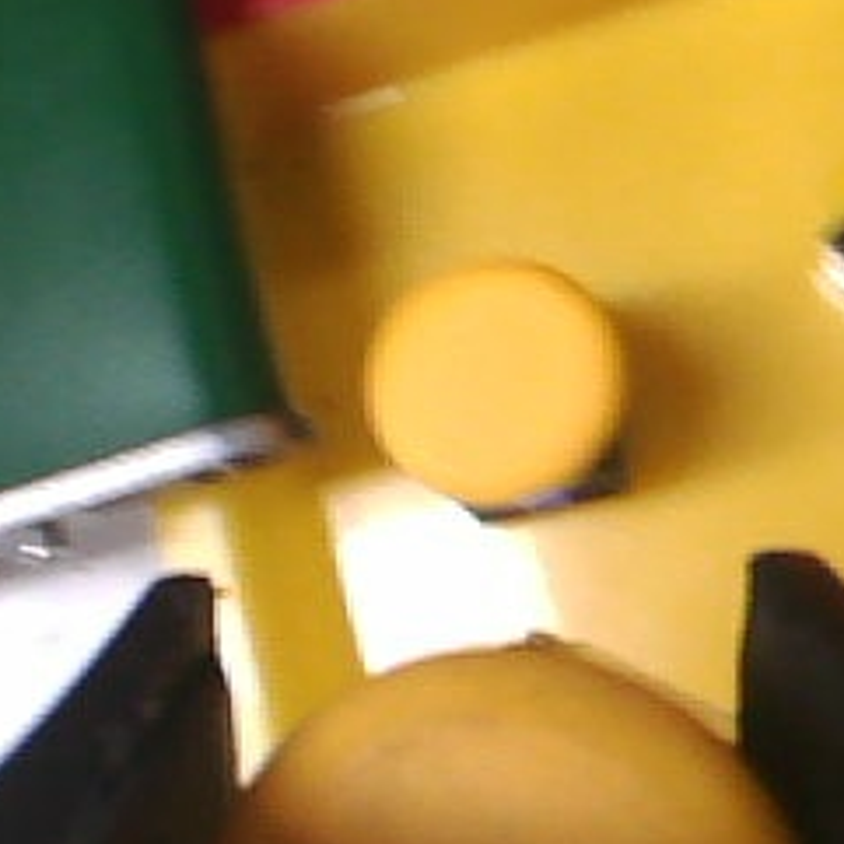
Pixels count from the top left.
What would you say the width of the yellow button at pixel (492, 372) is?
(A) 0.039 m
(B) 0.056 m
A
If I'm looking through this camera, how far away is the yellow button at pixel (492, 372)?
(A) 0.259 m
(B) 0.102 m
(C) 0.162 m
A
